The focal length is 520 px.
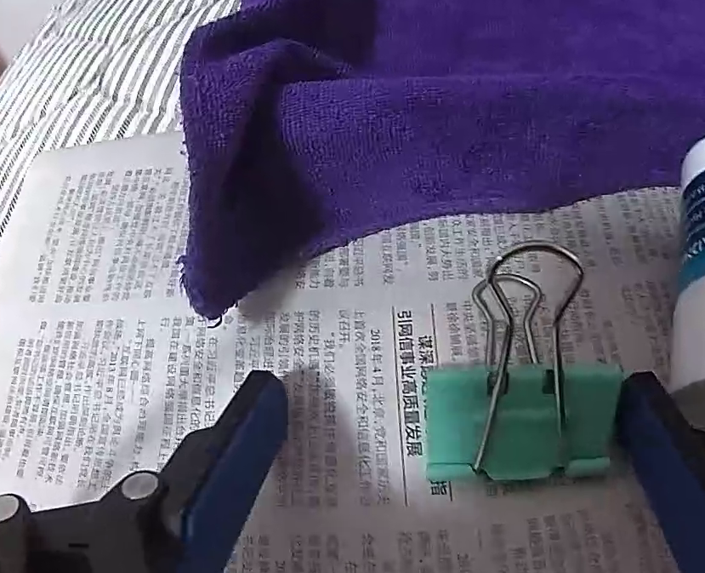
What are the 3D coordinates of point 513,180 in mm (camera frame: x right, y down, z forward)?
(44, -29, 136)

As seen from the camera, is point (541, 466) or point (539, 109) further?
point (539, 109)

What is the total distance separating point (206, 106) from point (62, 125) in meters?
0.143

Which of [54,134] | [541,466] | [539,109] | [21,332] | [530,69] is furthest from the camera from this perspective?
[54,134]

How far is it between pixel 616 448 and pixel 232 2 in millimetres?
263

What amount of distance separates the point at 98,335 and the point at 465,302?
0.107 m

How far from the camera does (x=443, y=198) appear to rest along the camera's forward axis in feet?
0.466

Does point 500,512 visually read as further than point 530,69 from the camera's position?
No

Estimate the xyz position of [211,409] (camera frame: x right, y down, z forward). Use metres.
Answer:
(-0.037, 0.031, 0.128)

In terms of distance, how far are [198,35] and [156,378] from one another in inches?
3.59

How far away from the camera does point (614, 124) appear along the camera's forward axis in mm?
121

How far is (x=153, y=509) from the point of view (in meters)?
0.074

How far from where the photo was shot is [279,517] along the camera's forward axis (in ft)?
0.365

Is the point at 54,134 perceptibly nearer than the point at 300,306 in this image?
No

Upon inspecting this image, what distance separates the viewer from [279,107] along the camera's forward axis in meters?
0.126

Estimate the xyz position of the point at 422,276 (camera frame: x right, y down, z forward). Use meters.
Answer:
(0.019, -0.003, 0.139)

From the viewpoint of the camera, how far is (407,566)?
101 millimetres

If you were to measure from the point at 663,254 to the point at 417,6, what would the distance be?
0.485ft

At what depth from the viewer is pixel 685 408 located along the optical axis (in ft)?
0.315

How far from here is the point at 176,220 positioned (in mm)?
162

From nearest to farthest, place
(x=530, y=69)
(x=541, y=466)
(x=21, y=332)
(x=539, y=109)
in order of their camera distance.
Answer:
(x=541, y=466), (x=539, y=109), (x=21, y=332), (x=530, y=69)

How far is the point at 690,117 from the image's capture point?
0.116 metres

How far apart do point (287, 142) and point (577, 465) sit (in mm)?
103
